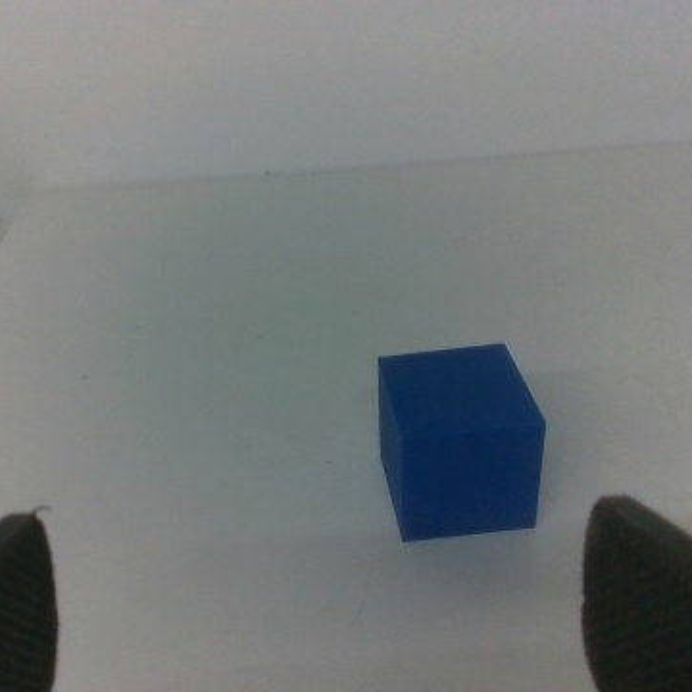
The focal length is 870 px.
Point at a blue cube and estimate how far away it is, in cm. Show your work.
Pixel: (464, 423)
Edge pixels: (453, 351), (473, 532)
Span in pixels = √((473 - 453)² + (532 - 351)²) = 182 px
True span ≈ 6.6 cm
Depth = focal length × true span / span in pixels = 870 × 6.6 / 182 = 31.5 cm
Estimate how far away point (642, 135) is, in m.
0.601
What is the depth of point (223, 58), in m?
0.573
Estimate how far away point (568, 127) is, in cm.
59.8
